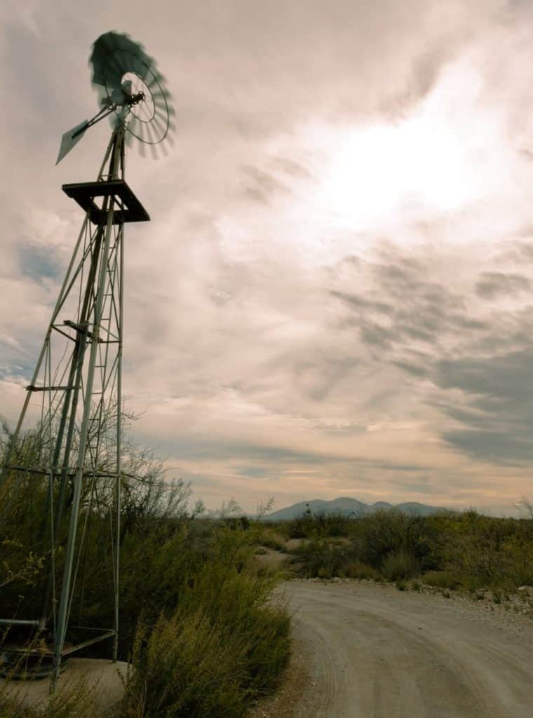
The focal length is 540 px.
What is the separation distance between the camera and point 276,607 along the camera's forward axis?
9.73 m

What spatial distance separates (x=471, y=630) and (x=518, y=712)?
167 inches

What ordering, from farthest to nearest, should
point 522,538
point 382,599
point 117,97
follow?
point 522,538, point 382,599, point 117,97

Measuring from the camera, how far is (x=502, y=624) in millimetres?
11156

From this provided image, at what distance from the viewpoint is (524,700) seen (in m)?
7.11

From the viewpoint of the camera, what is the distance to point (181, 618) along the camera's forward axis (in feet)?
24.2

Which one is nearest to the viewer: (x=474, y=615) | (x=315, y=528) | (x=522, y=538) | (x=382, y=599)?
(x=474, y=615)

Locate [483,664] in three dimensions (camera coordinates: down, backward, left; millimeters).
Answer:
(4792, -8492, -3406)

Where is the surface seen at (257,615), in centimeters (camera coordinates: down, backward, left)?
(394, -830, 15)

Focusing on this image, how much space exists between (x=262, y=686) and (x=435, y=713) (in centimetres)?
228

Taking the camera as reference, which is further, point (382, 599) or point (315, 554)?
point (315, 554)

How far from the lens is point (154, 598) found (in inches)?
344

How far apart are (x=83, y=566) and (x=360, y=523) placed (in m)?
17.4

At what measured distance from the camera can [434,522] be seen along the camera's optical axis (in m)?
21.5

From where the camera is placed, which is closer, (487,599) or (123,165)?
(123,165)

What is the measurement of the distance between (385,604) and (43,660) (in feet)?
29.8

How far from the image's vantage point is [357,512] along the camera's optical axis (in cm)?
2930

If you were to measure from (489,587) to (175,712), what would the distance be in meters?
12.0

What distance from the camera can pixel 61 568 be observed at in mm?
7793

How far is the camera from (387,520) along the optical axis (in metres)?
21.8

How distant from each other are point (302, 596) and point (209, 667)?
983 centimetres

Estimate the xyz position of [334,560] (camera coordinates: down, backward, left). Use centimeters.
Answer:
(735, -1973, -249)

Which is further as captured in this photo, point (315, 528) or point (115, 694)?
point (315, 528)
